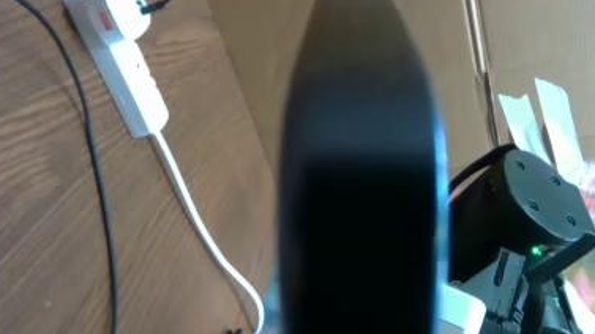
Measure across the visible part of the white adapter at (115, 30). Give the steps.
Physical span: about 6.7 cm
Endpoints: (87, 45), (148, 15)
Apparent span = sqrt((148 - 87)^2 + (45 - 15)^2) = 68 px
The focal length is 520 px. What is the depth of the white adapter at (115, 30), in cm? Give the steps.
Depth = focal length * physical span / apparent span = 520 * 6.7 / 68 = 51.2 cm
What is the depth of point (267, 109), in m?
0.957
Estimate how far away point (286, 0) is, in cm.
86.6
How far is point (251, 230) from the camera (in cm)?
84.1
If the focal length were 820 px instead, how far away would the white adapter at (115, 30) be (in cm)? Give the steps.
Depth = focal length * physical span / apparent span = 820 * 6.7 / 68 = 80.8 cm
